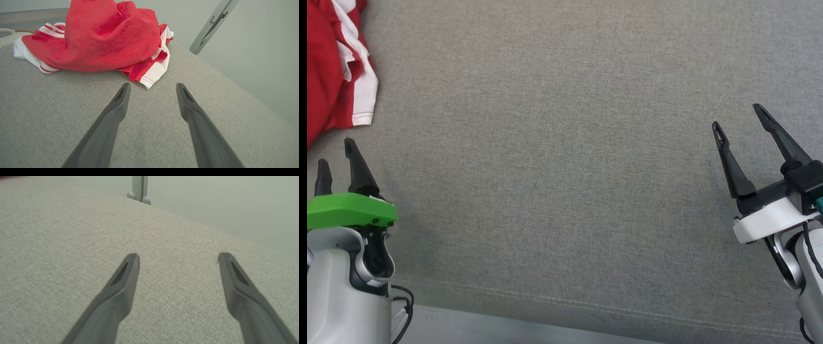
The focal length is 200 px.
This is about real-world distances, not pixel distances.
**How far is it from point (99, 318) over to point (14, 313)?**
My estimate is 0.140 m.

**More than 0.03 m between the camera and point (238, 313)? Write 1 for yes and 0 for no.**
1

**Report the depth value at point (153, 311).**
0.181 m, roughly.

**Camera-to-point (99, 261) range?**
Point (99, 261) sits about 0.226 m away.

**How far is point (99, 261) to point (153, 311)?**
0.085 m

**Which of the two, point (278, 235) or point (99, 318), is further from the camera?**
Point (278, 235).

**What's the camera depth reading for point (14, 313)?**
Depth: 0.176 m.

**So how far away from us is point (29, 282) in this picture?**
Estimated at 0.201 m.

